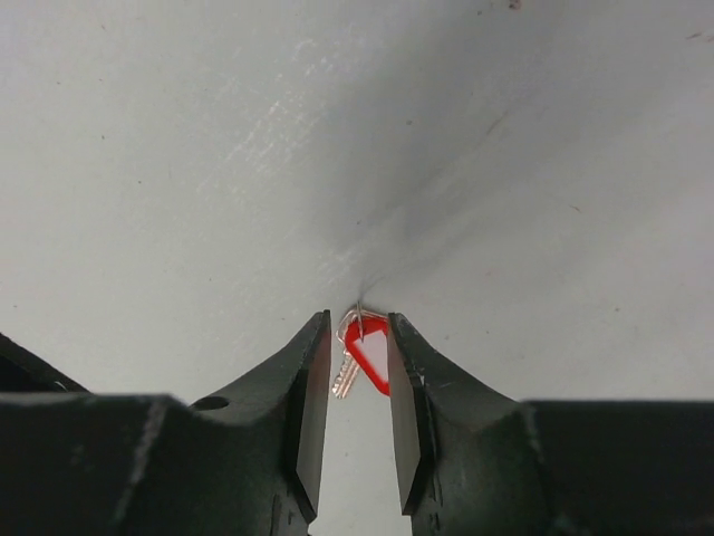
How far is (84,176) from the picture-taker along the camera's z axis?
16.2 centimetres

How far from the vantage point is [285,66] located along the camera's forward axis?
0.142 metres

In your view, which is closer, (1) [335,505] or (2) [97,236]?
(2) [97,236]

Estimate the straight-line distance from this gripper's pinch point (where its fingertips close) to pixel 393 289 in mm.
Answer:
36

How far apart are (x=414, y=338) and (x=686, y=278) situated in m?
0.135

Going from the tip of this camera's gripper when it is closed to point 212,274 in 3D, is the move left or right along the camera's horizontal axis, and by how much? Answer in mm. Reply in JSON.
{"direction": "left", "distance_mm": 61}

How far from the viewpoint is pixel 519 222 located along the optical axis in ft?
0.544

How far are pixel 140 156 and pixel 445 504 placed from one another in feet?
0.501

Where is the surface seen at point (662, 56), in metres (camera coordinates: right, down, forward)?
(0.096, -0.068, 0.138)

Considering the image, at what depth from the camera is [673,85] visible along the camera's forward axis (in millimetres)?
142

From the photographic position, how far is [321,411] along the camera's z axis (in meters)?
0.123

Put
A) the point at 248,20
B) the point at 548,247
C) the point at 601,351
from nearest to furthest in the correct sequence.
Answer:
the point at 248,20 → the point at 548,247 → the point at 601,351

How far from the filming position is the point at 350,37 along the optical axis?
0.450ft

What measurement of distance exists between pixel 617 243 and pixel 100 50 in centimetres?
19.7

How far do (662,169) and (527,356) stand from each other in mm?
93

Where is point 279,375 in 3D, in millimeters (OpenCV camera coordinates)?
(-17, 22, 90)

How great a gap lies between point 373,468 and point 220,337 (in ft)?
0.370

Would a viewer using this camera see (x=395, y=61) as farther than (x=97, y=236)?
No

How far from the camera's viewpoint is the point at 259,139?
15.3 centimetres

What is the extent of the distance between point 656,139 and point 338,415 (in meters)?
0.179

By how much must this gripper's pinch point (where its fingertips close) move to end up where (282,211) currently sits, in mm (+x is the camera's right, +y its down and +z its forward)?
(-29, -39, 17)

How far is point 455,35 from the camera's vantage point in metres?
0.136

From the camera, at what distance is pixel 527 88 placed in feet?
0.469

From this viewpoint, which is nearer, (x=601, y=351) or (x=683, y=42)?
(x=683, y=42)

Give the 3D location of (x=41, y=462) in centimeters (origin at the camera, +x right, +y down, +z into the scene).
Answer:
(-2.3, 1.4, 3.1)

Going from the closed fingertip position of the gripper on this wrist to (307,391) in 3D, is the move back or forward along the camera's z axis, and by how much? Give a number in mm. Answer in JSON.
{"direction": "back", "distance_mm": 58}

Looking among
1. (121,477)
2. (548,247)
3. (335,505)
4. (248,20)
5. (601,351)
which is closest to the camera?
(121,477)
